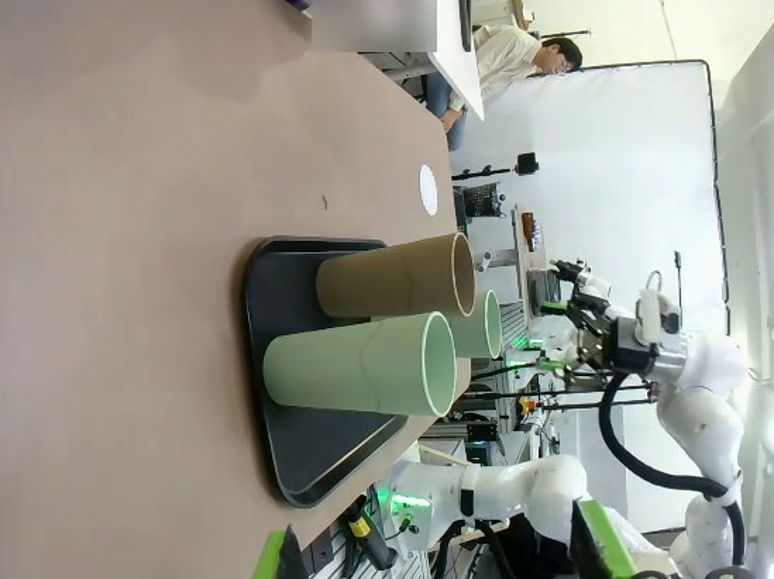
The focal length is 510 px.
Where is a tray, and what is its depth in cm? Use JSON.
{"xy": [315, 448], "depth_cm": 52.3}
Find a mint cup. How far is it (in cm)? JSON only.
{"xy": [392, 365], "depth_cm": 38.4}
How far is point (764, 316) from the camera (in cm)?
342.1
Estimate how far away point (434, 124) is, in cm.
107.1
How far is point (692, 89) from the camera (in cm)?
306.8
